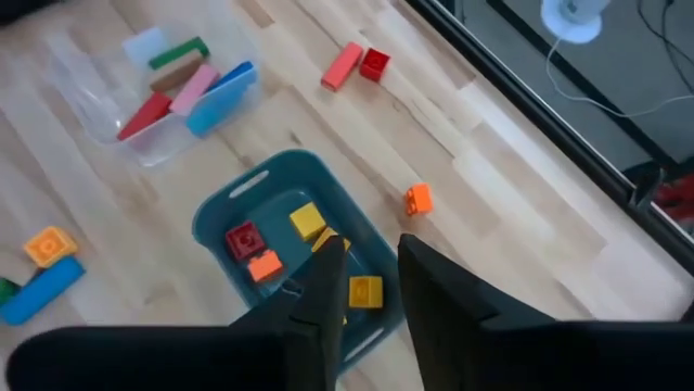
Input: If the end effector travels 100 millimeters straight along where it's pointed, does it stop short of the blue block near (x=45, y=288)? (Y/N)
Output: Y
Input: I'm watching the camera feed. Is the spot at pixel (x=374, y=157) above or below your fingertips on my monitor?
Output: above
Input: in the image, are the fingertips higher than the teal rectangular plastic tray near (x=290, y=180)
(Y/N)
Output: N
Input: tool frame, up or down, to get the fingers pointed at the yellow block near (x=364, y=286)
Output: down
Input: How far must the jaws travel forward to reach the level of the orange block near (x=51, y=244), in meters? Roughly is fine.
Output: approximately 0.23 meters
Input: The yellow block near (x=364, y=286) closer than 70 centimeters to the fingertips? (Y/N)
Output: Y
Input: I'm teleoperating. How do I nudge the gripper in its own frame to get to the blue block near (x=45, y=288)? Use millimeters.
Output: left 323 millimeters, down 166 millimeters, forward 210 millimeters
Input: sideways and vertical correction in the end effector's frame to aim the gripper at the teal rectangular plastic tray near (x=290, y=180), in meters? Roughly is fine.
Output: left 0.07 meters, down 0.08 meters
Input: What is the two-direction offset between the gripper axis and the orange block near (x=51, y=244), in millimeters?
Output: left 323 millimeters, down 127 millimeters
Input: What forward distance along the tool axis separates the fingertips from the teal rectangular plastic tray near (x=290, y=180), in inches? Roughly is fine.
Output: approximately 12 inches
